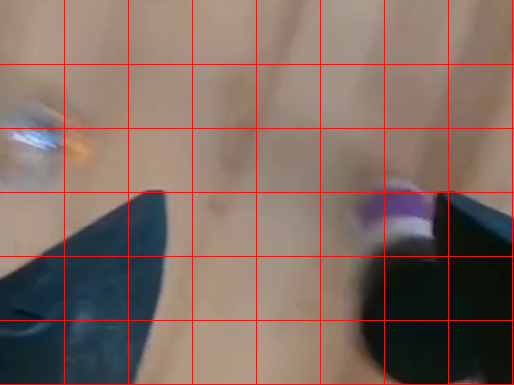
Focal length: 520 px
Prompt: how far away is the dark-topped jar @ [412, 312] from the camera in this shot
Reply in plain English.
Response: The dark-topped jar @ [412, 312] appears at a camera distance of 16.3 cm.

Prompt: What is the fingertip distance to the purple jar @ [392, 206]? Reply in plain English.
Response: The distance from the fingertips to the purple jar @ [392, 206] is 12.5 cm.

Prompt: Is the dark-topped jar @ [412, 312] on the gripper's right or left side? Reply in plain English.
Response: In the photo, the dark-topped jar @ [412, 312] is found to the right of the gripper.

